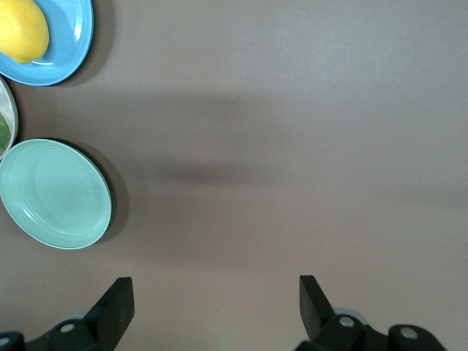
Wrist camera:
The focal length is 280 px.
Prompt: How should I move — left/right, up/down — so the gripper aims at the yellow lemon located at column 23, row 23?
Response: Left 25.1 centimeters, up 22.7 centimeters.

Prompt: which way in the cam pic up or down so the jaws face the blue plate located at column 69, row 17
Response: Up.

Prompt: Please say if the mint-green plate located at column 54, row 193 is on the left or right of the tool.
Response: Left.

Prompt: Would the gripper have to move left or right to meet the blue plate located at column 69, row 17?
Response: Left.

